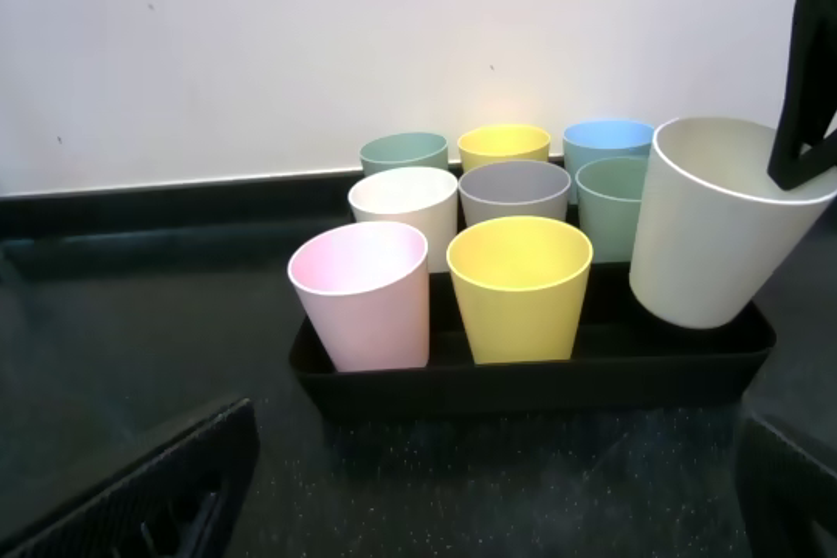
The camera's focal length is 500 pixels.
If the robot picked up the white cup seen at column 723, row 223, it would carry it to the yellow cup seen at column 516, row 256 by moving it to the left in the frame.
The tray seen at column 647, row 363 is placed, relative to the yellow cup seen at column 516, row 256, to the right in this shot.
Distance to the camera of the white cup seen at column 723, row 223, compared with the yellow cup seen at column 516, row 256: closer.
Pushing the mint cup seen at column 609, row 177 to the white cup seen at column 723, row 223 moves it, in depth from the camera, closer
